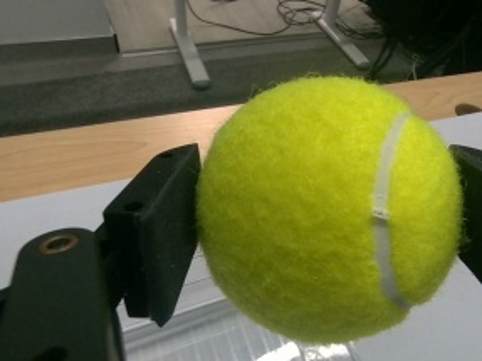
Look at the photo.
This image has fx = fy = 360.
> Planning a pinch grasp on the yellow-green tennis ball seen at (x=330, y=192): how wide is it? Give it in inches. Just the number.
2.6
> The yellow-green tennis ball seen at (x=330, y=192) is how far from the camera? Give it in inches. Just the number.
3.0
